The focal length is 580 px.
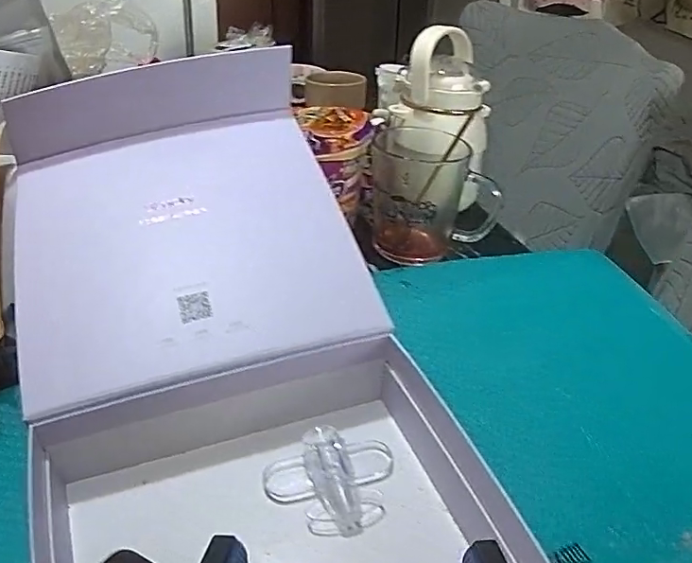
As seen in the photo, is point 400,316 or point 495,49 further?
point 495,49

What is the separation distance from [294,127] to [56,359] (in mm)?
252

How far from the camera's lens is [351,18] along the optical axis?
10.828 feet

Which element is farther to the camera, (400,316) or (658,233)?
(658,233)

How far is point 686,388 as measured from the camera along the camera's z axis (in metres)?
0.39

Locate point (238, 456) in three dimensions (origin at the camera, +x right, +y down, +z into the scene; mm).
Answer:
(-65, 104, 333)

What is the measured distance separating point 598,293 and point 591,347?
74mm

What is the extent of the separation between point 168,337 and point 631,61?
0.71m

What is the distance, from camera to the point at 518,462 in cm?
33.6

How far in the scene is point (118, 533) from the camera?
28.4 cm

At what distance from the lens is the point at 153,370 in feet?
1.01

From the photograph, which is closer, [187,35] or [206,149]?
[206,149]

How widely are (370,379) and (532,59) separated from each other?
2.273 ft

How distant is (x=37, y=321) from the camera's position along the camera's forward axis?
0.32 m

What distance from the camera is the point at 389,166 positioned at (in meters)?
0.49

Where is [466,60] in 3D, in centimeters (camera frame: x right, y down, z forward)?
(12.3, -23.6, 57.0)

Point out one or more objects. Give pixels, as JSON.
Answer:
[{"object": "glass mug", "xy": [422, 197]}, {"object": "clear plastic clip", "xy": [327, 484]}]

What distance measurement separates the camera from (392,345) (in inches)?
13.57
